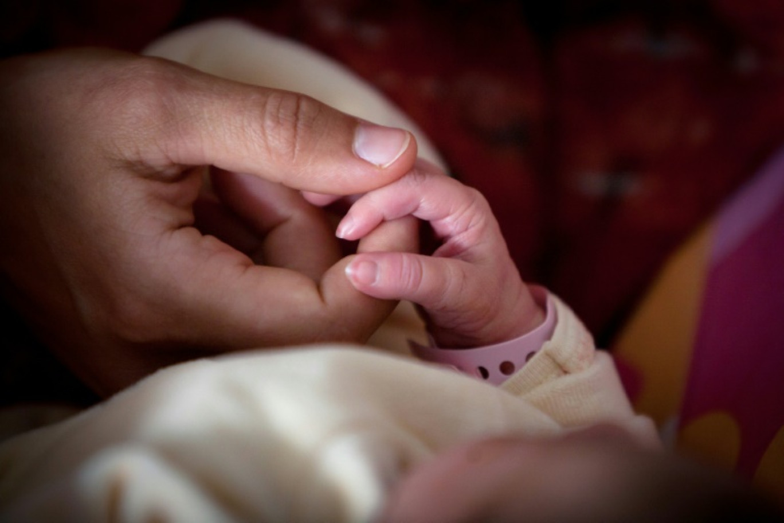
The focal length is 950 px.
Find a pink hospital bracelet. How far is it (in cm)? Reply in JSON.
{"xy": [498, 352], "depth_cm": 24.8}
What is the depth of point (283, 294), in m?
0.224
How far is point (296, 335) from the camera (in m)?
0.225
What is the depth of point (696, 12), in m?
0.329
